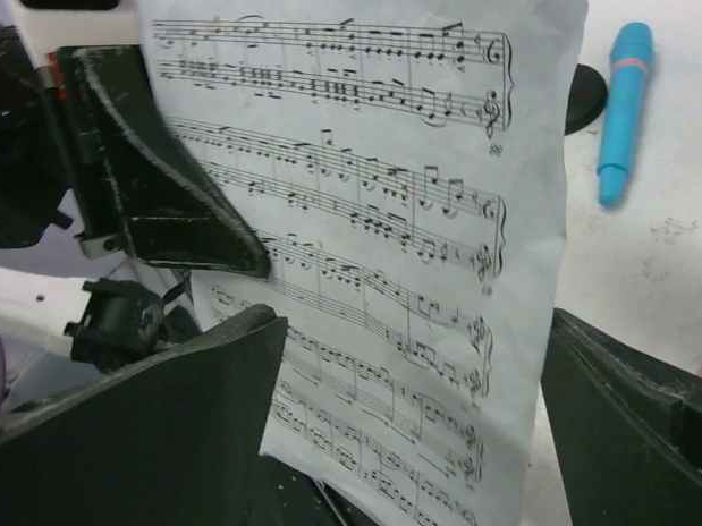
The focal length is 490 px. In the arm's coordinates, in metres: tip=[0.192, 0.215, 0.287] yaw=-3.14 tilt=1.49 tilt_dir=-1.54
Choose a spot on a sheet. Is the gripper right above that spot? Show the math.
Sheet: at (361, 98)
Where the gripper would land: (442, 351)
Error right in the image: about -0.001 m
Error up in the image: about 0.061 m
Image right, in the arm's axes = (cos(yaw), sin(yaw)) = (cos(-3.14), sin(-3.14)) = (-1.000, -0.002)
Image up, in the arm's axes = (-sin(yaw), cos(yaw)) = (0.002, -1.000)
Move = error right * image right + error up * image up = -0.001 * (-1.000, -0.002) + 0.061 * (0.002, -1.000) = (0.001, -0.061) m
New position = tip + move = (0.192, 0.215) + (0.001, -0.061) = (0.193, 0.154) m
Length of the move = sqrt(0.001^2 + (-0.061)^2) = 0.061 m
Lined up (within 0.02 m)? 0.061 >= 0.02, so no
